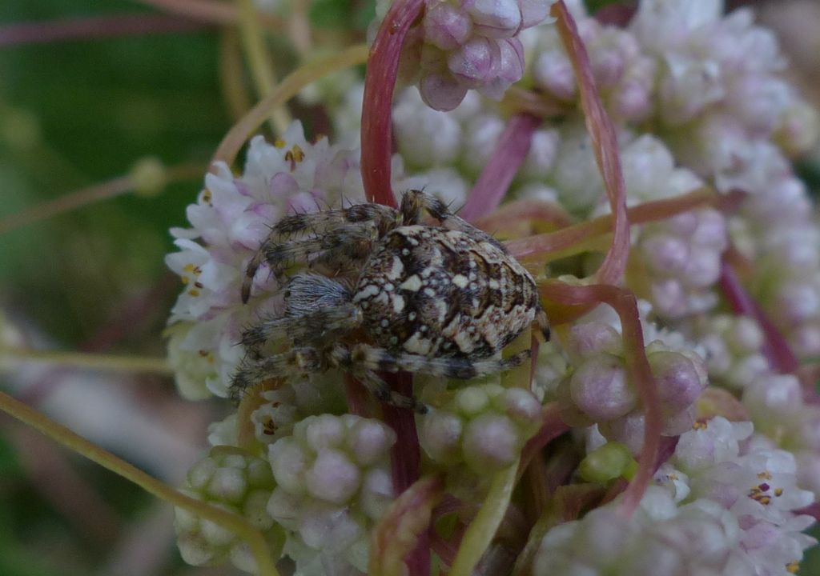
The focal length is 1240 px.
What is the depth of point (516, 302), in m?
0.060
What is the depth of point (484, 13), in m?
0.059
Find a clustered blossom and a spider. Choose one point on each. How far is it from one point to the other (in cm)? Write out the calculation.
Clustered blossom: at (238, 242), depth ≈ 6.2 cm
Spider: at (388, 298), depth ≈ 6.0 cm
Gap across the image ≈ 0.8 cm
Depth gap = 6.2 - 6.0 = 0.2 cm
Distance = sqrt(gap across the image^2 + depth gap^2) = sqrt(0.8^2 + 0.2^2) = 0.8 cm
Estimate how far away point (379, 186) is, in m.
0.063
